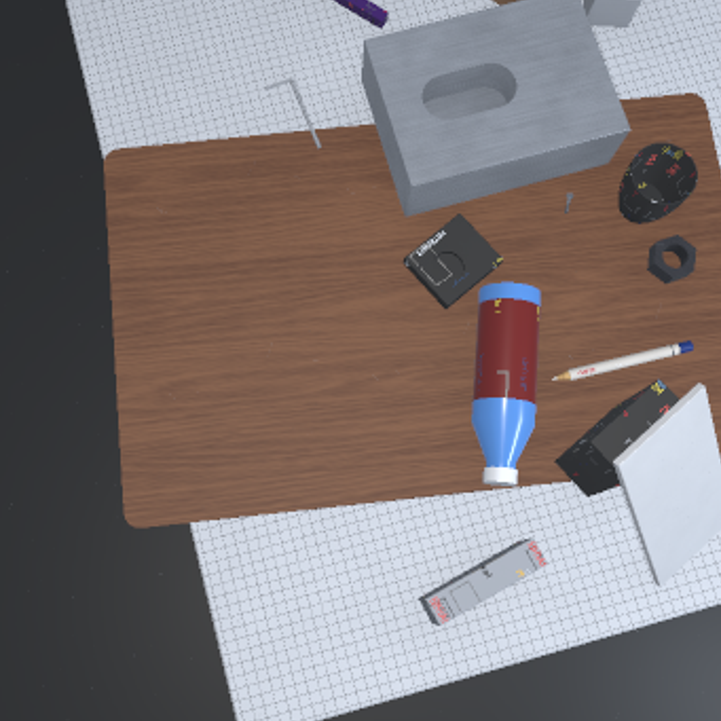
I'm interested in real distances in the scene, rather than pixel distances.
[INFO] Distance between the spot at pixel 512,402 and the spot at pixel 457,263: 15.7 centimetres
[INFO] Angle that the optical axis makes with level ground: 77°
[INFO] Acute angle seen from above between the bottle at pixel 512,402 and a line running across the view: 85°
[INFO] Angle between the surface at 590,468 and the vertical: 0°
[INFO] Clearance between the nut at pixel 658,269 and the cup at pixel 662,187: 2.0 centimetres
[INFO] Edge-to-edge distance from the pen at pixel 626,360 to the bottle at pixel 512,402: 2.4 centimetres
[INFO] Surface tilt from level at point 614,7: 88°
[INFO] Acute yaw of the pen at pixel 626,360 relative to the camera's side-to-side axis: 14°
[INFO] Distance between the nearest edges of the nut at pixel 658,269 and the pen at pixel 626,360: 6.0 centimetres
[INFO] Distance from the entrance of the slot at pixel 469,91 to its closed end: 4.5 centimetres
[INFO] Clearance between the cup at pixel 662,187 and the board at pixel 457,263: 12.5 centimetres
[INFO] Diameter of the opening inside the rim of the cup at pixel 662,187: 5.9 centimetres
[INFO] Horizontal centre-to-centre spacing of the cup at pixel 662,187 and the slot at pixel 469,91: 19.4 centimetres
